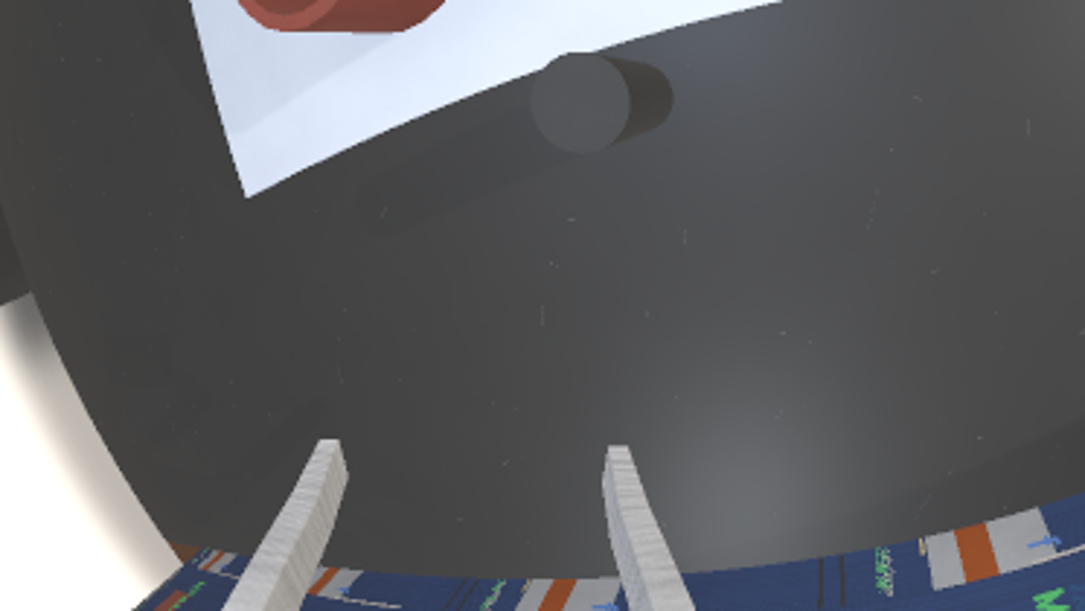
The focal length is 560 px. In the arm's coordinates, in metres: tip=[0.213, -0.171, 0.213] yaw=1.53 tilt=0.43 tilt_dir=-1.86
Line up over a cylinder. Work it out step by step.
Cylinder: at (597, 100)
Where the gripper would land: (622, 275)
Gap right in the image ≈ 0.007 m (as if seen from straight overhead; perspective puts the point's pixel left of the landing spot)
Gap up in the image ≈ 0.079 m
Image right, in the arm's axes = (cos(yaw), sin(yaw)) = (cos(1.53), sin(1.53)) = (0.041, 0.999)
Image up, in the arm's axes = (-sin(yaw), cos(yaw)) = (-0.999, 0.041)
Move = gap right · image right + gap up · image up = 0.007 · (0.041, 0.999) + 0.079 · (-0.999, 0.041) = (-0.079, 0.010) m
New position = tip + move = (0.213, -0.171) + (-0.079, 0.010) = (0.134, -0.161) m
Distance to move = √((-0.079)² + 0.010²) = 0.080 m
Lined up already (within 0.02 m)? 0.080 ≥ 0.02, so no
